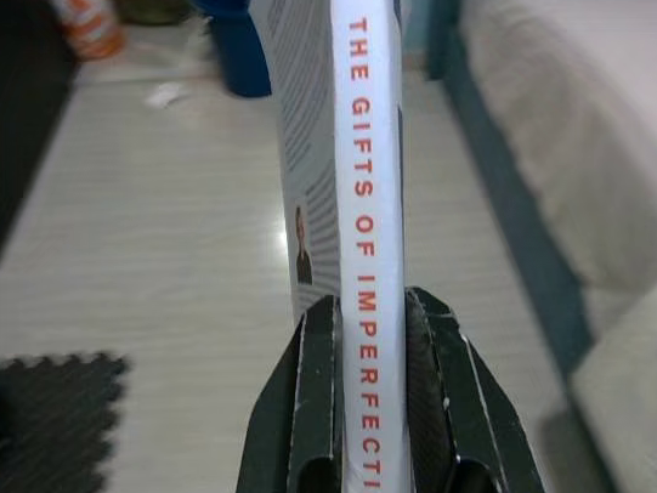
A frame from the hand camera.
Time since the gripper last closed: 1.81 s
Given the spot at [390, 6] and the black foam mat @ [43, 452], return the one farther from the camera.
The black foam mat @ [43, 452]
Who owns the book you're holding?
I can't tell who owns the book from a photo.
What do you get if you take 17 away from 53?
You get 36
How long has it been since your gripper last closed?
It has been 1.81 s since my gripper last closed.
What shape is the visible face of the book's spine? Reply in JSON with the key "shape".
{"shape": "long, narrow rectangle"}
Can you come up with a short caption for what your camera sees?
A book held upright in a dark gripper
